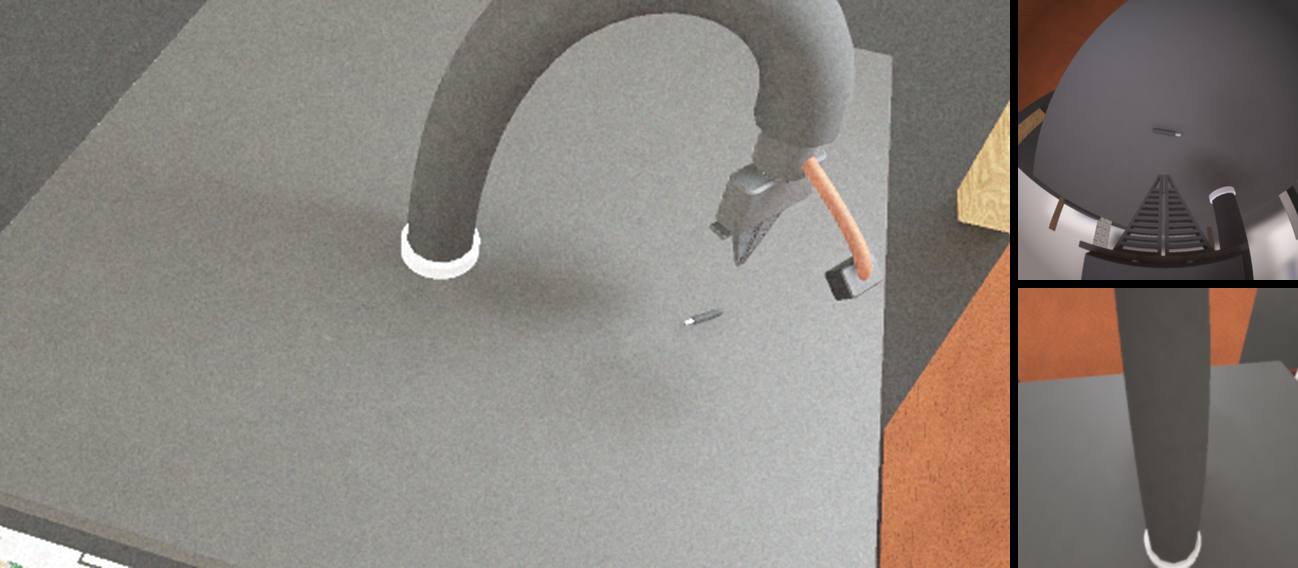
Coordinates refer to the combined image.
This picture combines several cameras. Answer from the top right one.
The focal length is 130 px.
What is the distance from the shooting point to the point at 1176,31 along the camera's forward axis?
4.77 inches

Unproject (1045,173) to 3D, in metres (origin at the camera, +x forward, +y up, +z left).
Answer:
(0.339, -0.126, 0.432)

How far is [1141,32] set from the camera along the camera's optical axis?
12.3 centimetres

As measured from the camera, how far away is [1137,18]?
110mm

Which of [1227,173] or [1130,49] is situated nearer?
[1130,49]

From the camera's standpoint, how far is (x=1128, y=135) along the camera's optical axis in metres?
0.23

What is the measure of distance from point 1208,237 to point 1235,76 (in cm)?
250.4

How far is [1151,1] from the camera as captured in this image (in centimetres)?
9.4

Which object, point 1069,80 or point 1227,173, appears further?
point 1227,173

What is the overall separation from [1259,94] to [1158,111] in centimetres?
18.3

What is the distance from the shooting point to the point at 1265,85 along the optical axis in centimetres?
15.0

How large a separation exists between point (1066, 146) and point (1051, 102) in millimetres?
111

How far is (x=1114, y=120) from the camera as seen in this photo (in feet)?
0.68

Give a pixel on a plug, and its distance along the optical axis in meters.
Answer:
(1165,132), 0.209 meters

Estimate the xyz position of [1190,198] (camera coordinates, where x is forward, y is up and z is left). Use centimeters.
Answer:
(37.1, -18.9, -10.3)

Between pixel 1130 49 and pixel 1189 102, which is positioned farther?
pixel 1189 102

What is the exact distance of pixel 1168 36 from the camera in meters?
0.13

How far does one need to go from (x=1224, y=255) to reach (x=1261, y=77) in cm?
24.3
